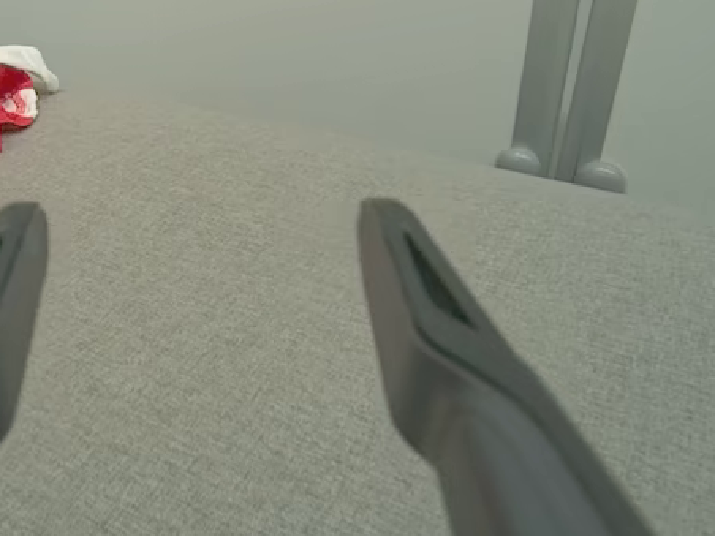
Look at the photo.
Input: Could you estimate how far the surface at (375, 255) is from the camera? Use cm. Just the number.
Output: 10.5
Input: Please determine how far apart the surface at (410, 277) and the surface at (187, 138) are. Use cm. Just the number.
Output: 39.9
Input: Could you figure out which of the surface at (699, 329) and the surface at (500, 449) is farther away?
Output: surface at (699, 329)
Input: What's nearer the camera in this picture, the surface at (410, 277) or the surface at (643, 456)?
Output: surface at (410, 277)
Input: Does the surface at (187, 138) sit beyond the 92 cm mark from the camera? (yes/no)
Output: no
